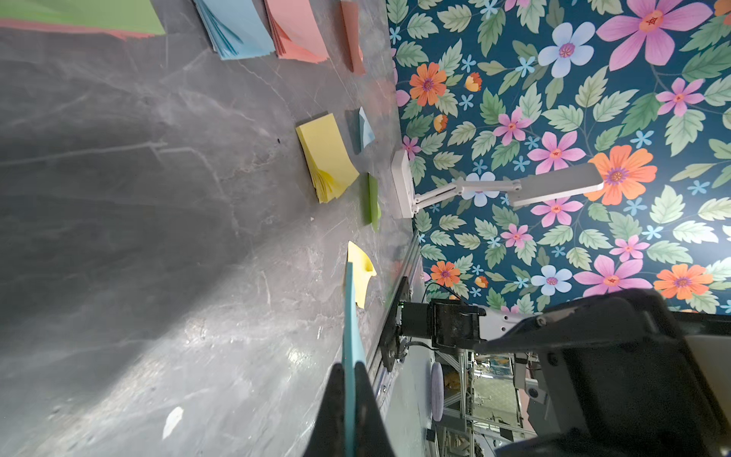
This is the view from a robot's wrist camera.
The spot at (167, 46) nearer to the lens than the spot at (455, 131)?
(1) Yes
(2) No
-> (1)
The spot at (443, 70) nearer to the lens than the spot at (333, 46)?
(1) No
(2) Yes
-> (1)
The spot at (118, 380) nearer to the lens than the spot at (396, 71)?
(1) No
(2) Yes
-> (2)
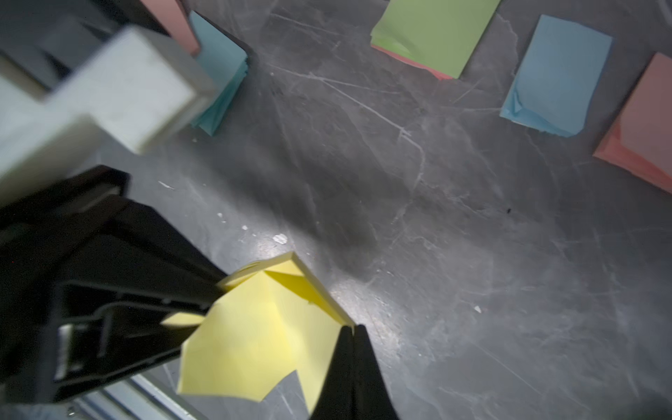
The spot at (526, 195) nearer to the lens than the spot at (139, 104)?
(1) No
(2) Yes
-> (1)
